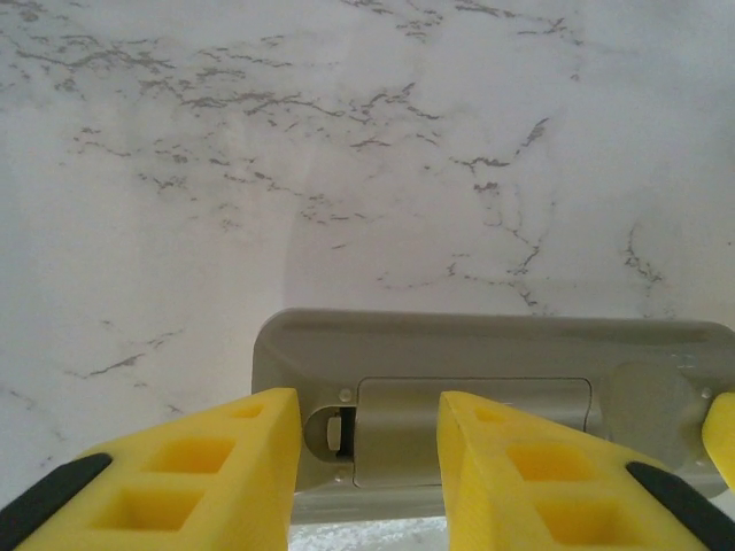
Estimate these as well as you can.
What's the 3D distance the closed battery cover near [396, 432] to the surface at [277, 383]? Roughly is fine.
Answer: approx 3 cm
Along the viewing direction, how far away is the closed battery cover near [396, 432]? Roughly is fine.
Answer: Depth: 10 cm.
Let me know the depth of the remote near [482, 344]. Roughly is fine.
Answer: Somewhere near 10 cm.
Is the distance from the camera to the surface at [486, 282] smaller than the distance from the camera to the latch near [333, 432]?
Answer: No.
How far does the camera sit from the surface at [347, 237]? Roughly is fine.
Answer: Its depth is about 12 cm.
what depth is the surface at [347, 154] at
Roughly is fine.
Answer: Its depth is about 12 cm.
